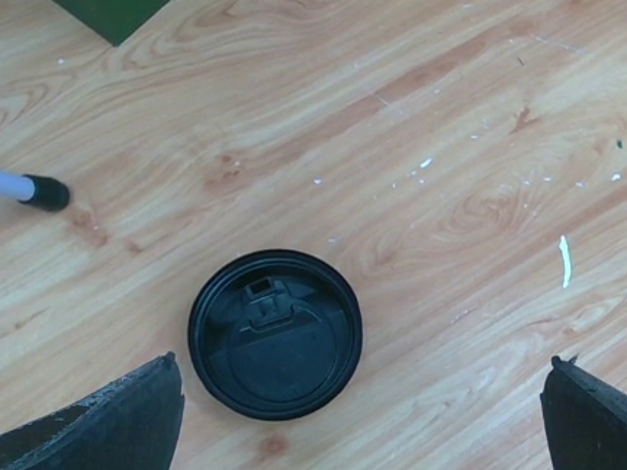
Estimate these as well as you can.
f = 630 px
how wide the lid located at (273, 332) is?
Somewhere near 9 centimetres.
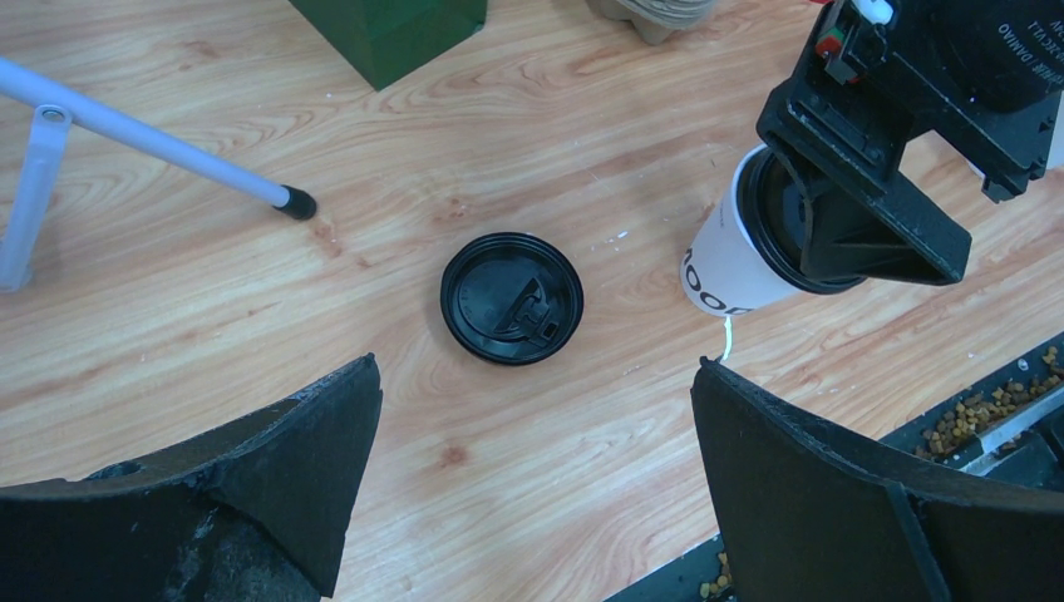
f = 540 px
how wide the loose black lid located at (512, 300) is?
Somewhere near 9 centimetres.
